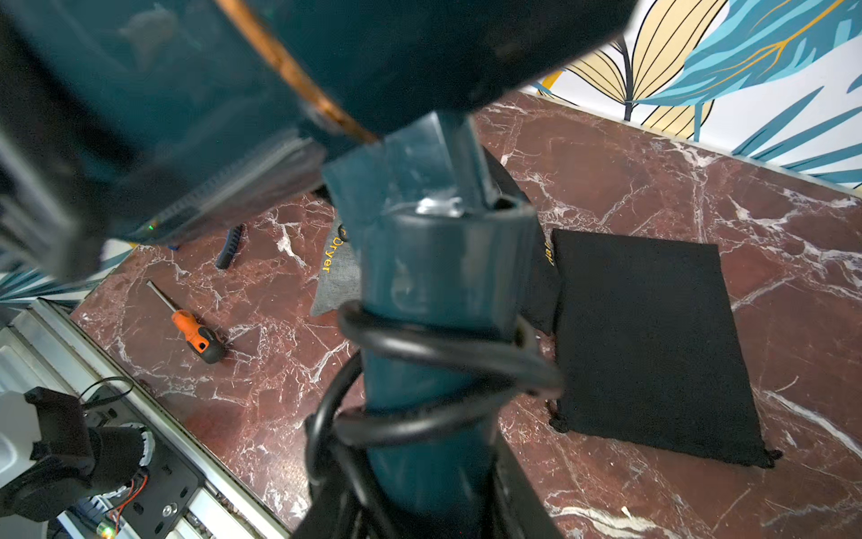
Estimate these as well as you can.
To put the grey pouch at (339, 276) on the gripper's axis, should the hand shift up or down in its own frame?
down
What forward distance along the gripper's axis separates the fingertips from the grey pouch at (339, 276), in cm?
26.1 cm
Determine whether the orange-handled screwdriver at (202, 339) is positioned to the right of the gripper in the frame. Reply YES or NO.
NO
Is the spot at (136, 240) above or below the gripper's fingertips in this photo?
above
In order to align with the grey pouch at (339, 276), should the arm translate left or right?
left
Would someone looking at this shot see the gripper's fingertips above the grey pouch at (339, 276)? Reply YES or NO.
NO
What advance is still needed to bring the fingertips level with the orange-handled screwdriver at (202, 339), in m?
0.248 m
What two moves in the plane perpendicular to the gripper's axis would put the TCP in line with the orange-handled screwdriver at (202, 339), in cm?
left 29.2 cm; down 17.0 cm
